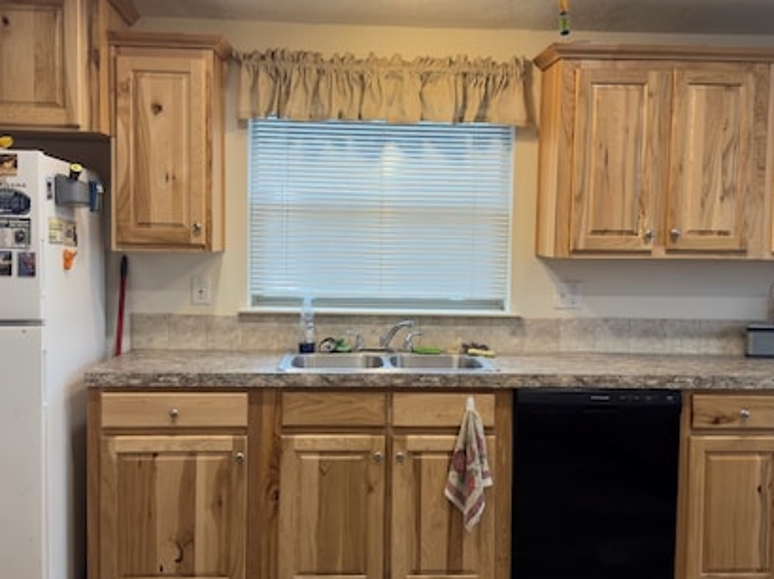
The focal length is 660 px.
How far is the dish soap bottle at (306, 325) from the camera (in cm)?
293.0
